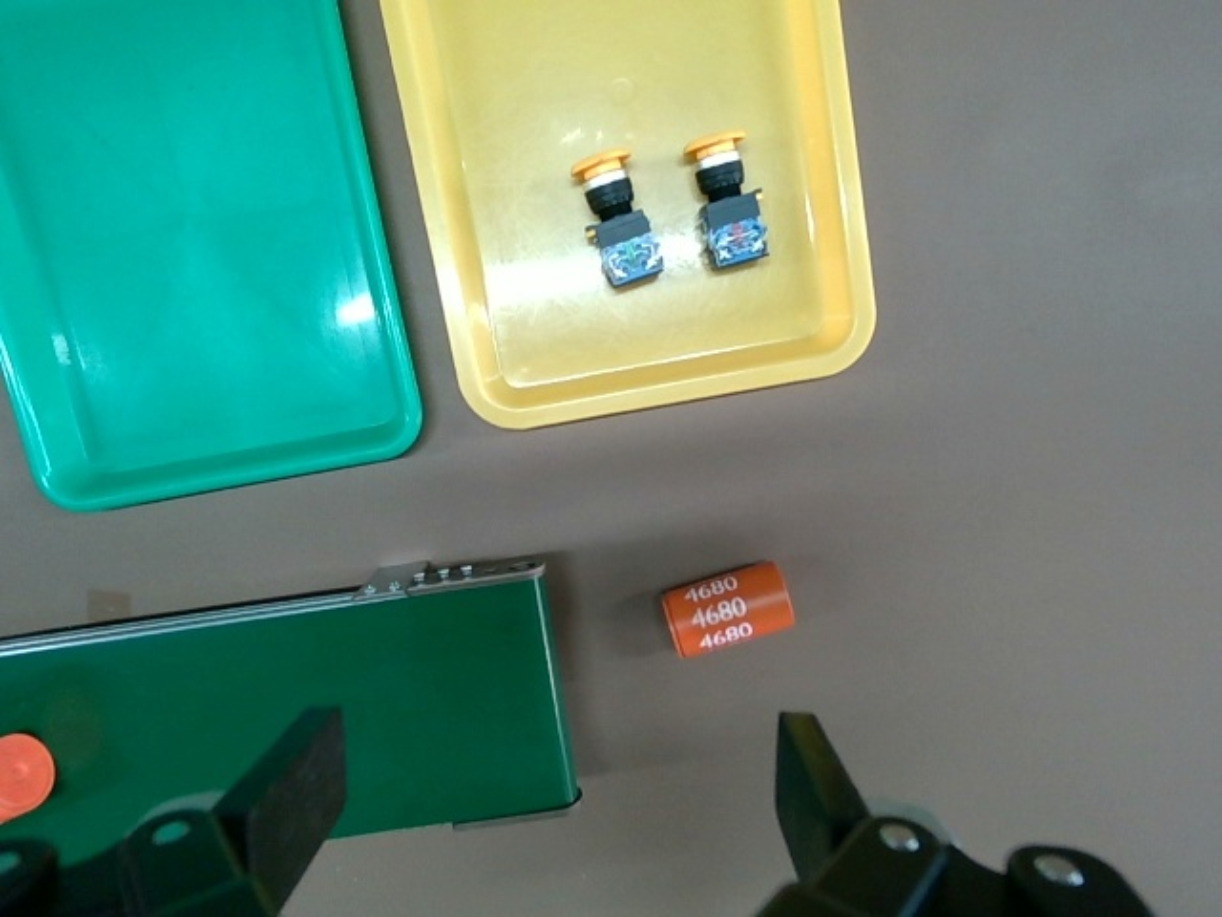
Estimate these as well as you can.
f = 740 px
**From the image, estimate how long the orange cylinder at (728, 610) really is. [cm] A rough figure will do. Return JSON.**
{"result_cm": 8}

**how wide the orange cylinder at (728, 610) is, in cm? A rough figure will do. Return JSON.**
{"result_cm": 4}

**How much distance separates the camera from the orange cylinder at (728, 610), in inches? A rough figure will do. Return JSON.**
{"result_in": 19}

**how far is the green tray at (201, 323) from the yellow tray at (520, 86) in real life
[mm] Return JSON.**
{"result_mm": 256}

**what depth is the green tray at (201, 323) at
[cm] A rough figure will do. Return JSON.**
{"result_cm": 48}

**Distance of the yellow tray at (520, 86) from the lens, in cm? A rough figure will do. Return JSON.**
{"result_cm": 46}

